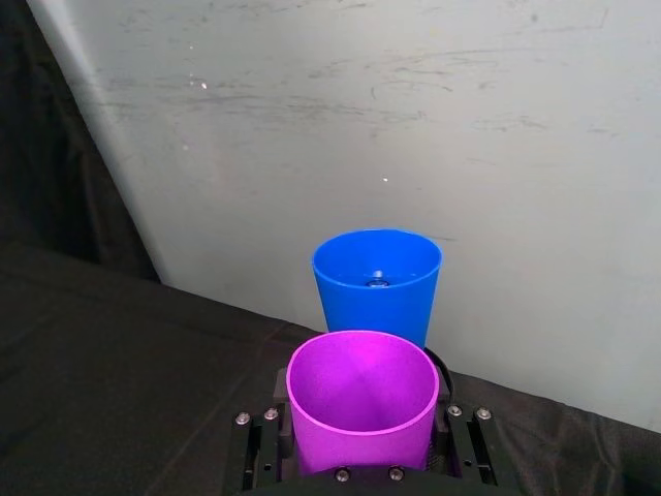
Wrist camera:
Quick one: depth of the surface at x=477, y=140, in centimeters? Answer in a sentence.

That's 53.3 centimetres.

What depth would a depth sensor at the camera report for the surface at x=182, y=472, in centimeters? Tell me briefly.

Somewhere near 29.9 centimetres.

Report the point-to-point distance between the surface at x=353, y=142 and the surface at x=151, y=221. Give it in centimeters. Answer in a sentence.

The distance is about 58.3 centimetres.

